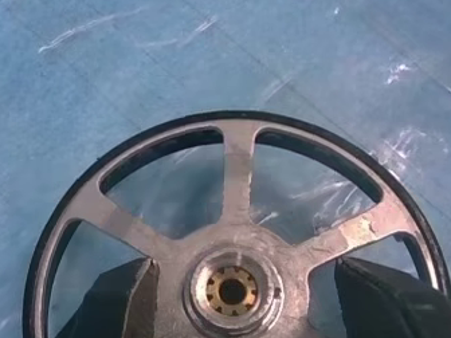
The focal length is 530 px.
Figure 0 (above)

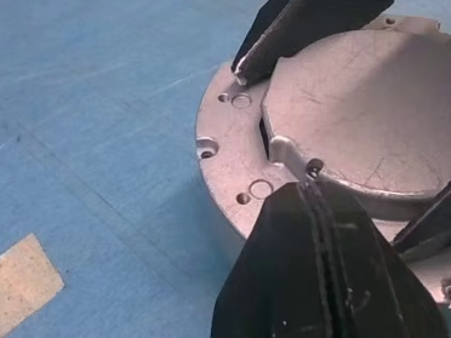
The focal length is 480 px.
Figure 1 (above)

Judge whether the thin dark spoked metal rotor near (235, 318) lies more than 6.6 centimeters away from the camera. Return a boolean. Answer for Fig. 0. true
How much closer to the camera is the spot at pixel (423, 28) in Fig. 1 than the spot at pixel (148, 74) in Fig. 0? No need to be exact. 2 centimeters
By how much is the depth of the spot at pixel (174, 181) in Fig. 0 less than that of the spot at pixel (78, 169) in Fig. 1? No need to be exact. 3 centimeters
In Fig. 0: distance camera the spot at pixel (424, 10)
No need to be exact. 18 centimeters
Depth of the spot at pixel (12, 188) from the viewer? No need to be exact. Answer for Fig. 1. 16 centimeters
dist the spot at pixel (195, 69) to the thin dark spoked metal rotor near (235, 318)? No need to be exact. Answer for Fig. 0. 8 centimeters
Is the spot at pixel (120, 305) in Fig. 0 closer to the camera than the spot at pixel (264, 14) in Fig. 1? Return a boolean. true
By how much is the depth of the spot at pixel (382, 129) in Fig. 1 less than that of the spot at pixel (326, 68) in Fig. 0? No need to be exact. 5 centimeters
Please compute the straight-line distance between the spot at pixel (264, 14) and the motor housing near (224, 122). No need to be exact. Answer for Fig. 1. 3 centimeters
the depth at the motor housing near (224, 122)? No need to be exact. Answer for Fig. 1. 12 centimeters
